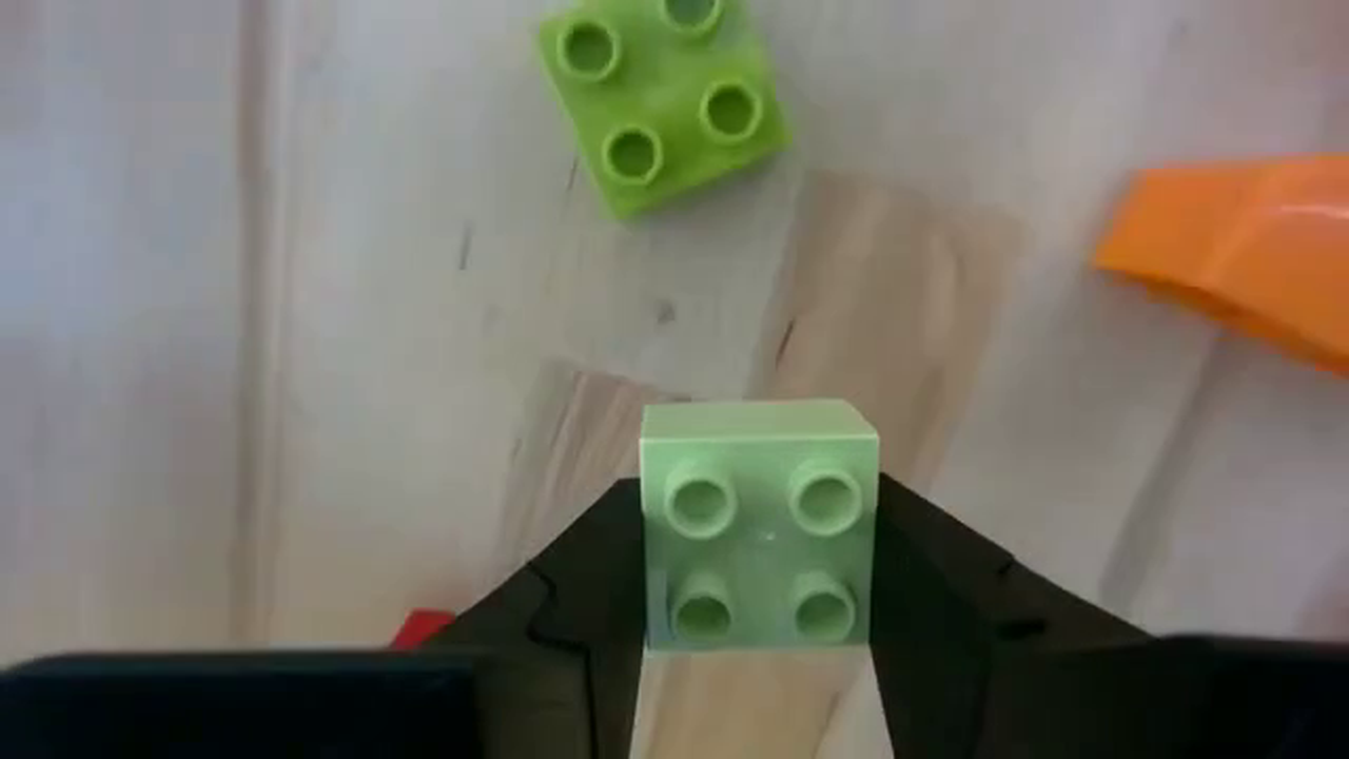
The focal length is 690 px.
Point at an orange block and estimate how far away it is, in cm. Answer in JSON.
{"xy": [1244, 241], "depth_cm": 9.7}
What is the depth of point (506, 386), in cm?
13.8
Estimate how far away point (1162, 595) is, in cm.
15.0
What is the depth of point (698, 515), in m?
0.09
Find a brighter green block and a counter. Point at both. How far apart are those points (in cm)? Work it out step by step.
Brighter green block: pixel (662, 100), depth ≈ 10.3 cm
Counter: pixel (380, 317), depth ≈ 13.4 cm
Gap in the image plane ≈ 6.4 cm
Depth gap = 13.4 - 10.3 = 3.1 cm
Total distance = √(gap in the image plane² + depth gap²) = √(6.4² + 3.1²) = 7.1 cm
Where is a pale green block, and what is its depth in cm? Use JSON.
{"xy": [757, 553], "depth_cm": 8.9}
